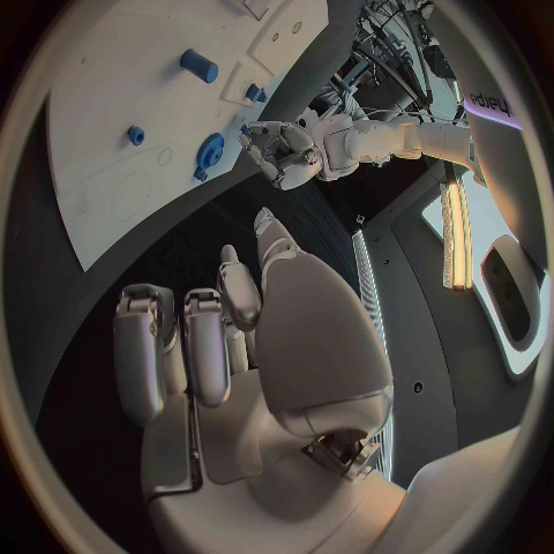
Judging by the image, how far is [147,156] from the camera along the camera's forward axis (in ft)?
0.42

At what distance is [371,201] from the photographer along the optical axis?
2420mm

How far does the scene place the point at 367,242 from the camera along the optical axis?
2461 mm

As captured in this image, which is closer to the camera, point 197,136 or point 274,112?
point 197,136

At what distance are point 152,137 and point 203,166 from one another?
129 millimetres

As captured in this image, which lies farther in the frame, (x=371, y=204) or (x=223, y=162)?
(x=371, y=204)

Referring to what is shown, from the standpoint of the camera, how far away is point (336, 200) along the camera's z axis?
8.440 ft

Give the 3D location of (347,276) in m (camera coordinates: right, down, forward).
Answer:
(0.977, 0.000, 1.887)

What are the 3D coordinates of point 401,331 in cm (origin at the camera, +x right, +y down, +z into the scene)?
(145.9, 50.6, 137.3)

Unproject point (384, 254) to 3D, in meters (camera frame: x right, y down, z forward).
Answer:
(1.742, -0.273, 2.043)

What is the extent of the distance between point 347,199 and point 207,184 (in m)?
2.81

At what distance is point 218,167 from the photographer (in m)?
0.33

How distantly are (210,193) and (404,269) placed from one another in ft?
7.64

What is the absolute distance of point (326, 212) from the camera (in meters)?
2.17

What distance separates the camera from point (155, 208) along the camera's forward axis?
21.1 cm

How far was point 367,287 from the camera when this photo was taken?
6.709ft

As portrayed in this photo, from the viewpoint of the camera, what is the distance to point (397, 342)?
1354 millimetres

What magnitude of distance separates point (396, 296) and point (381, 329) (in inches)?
16.46

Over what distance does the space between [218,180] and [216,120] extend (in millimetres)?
225

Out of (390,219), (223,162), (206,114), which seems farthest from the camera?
(390,219)

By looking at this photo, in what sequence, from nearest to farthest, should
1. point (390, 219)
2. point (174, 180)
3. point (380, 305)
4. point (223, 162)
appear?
point (174, 180), point (223, 162), point (380, 305), point (390, 219)

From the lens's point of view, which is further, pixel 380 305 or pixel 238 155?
pixel 380 305

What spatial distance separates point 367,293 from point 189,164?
2.36m
